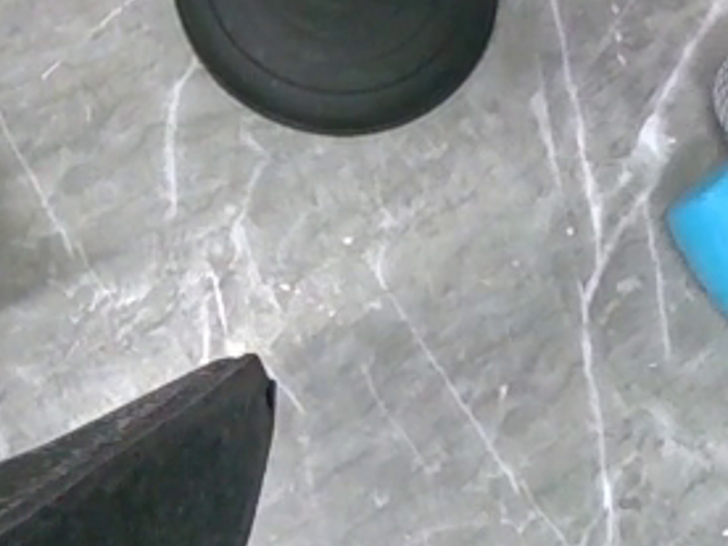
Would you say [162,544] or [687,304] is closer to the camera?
[162,544]

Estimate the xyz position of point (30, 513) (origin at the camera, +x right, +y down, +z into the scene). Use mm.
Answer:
(-26, 20, 102)

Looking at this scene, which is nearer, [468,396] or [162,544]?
[162,544]

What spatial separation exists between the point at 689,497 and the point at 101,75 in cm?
25.3

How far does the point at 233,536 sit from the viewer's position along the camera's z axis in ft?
0.482

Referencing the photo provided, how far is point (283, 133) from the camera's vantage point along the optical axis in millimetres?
413

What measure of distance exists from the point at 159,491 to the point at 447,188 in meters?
0.298

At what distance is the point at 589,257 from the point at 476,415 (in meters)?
0.070

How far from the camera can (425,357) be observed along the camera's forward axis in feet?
1.342

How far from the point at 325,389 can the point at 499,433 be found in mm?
63

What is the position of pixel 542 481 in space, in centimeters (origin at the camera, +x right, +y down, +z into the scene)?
(6.4, 7.5, 40.7)

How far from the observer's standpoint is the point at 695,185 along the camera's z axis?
15.31 inches

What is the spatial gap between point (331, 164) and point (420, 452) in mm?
105

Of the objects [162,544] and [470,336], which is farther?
[470,336]

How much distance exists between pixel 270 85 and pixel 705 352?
0.182 m

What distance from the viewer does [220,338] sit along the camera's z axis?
40.9 cm

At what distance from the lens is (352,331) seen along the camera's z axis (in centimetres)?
40.9

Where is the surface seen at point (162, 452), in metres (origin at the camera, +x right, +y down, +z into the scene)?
(-0.020, 0.018, 0.125)

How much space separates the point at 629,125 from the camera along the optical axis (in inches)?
16.32

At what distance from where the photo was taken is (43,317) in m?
0.409

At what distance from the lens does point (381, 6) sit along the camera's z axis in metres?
0.400
